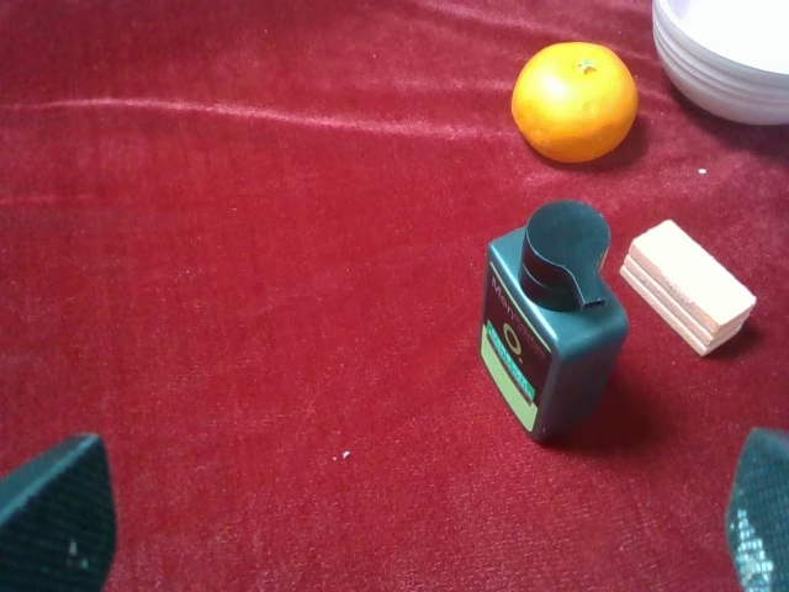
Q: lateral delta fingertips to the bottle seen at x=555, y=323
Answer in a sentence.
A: The lateral shift required before the jaws line up with the bottle seen at x=555, y=323 is 5.9 cm right.
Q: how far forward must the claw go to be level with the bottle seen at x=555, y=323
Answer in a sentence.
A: Along the tool axis, the bottle seen at x=555, y=323 sits beyond the tool tip by 16.9 cm.
